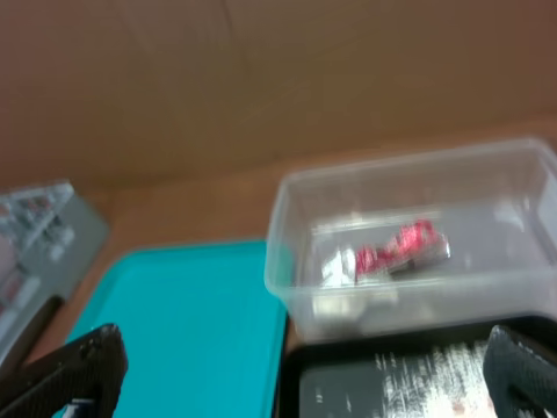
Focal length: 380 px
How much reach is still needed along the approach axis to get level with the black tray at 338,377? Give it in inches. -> 8.3 inches.
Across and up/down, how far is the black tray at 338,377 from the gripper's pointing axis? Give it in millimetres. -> Right by 35 millimetres; down by 254 millimetres.
